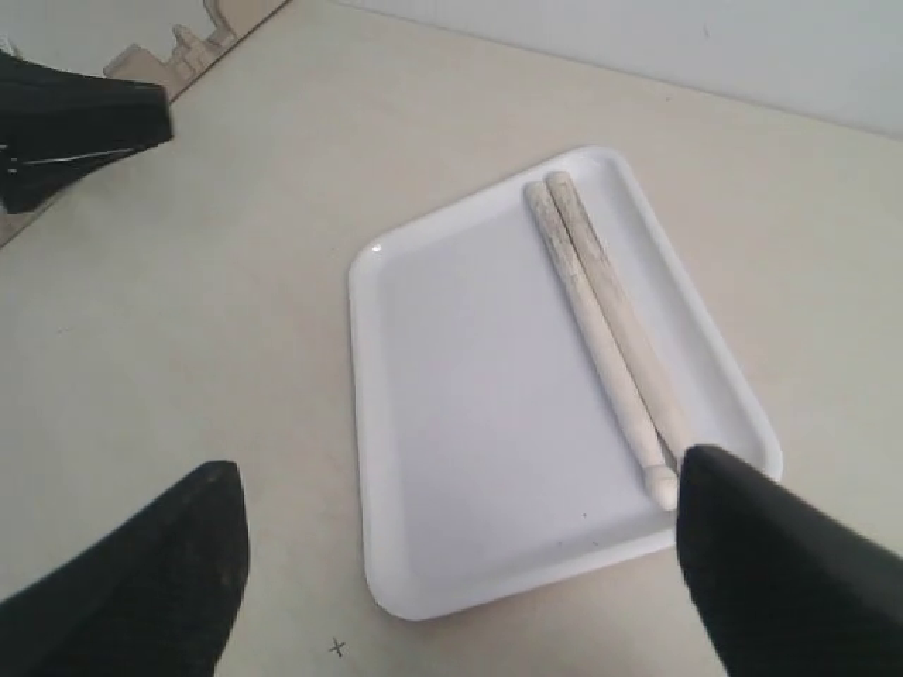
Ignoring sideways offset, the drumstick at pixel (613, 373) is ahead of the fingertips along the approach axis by 218mm.
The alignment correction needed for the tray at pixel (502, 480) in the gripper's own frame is 28mm to the right and 128mm down.
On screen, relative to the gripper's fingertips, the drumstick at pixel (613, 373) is higher.
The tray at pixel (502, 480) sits 235mm from the gripper's fingertips.
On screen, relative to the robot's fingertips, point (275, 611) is lower.
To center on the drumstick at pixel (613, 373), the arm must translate right.
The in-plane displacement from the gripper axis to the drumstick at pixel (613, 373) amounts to 84mm to the right and 80mm down.
